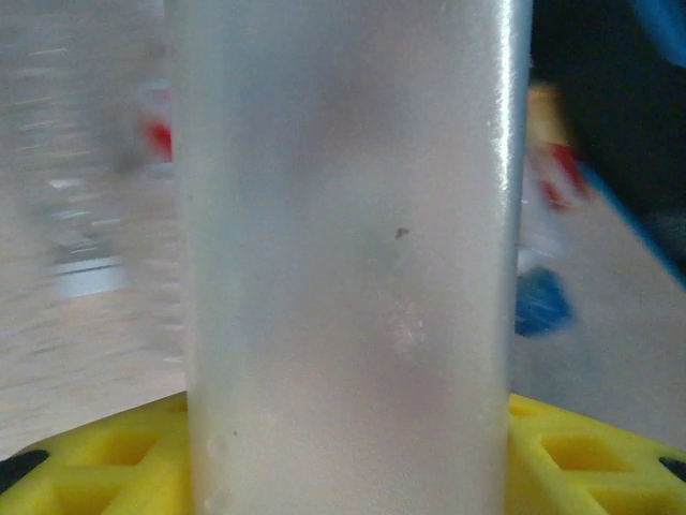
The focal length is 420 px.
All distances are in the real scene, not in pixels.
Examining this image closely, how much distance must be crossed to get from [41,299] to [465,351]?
0.808 feet

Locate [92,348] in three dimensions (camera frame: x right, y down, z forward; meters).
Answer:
(-0.143, 0.052, 0.236)

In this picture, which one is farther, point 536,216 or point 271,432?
point 536,216

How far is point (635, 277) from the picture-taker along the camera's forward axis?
65.2 centimetres

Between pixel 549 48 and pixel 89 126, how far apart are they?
0.504 meters

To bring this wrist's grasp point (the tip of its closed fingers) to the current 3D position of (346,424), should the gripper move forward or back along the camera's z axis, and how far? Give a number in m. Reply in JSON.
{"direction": "back", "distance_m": 0.033}

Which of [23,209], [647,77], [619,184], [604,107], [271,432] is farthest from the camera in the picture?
[619,184]

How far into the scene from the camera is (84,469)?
60 mm

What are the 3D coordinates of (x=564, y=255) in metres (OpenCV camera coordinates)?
(0.289, -0.001, 0.540)

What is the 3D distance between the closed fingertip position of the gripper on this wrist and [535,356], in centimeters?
44.6

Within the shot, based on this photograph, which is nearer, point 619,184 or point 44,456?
point 44,456

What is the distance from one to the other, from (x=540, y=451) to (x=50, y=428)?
25.2 centimetres

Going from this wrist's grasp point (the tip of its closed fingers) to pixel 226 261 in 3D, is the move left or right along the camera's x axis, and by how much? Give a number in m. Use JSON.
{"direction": "left", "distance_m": 0.018}

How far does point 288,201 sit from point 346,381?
27 mm

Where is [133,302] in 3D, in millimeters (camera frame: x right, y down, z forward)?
(-127, 27, 251)

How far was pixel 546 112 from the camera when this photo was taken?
0.441 metres

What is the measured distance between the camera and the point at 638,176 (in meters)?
0.622

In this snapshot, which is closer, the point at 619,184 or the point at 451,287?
the point at 451,287

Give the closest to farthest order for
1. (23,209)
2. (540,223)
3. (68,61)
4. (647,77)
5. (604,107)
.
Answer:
(23,209) < (68,61) < (540,223) < (647,77) < (604,107)

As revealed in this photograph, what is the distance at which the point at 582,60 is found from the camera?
1.634ft

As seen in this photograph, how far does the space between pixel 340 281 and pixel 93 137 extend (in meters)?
0.256

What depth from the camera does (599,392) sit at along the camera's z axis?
1.780ft

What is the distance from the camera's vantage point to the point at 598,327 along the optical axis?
56.5 cm

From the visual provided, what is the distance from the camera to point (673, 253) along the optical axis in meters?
0.745

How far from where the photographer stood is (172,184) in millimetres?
274

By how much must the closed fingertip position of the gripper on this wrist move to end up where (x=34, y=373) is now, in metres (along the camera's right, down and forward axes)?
(-0.166, 0.028, 0.127)

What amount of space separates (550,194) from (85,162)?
428mm
